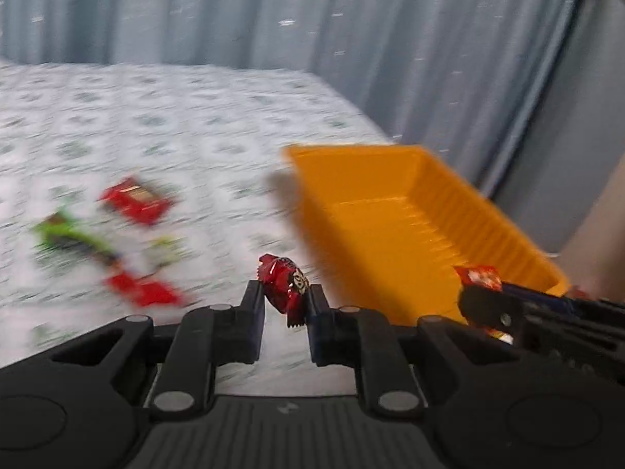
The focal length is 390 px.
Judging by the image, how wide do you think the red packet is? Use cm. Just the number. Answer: 4.1
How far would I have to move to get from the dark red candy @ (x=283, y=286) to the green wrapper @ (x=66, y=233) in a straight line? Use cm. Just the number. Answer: 22.6
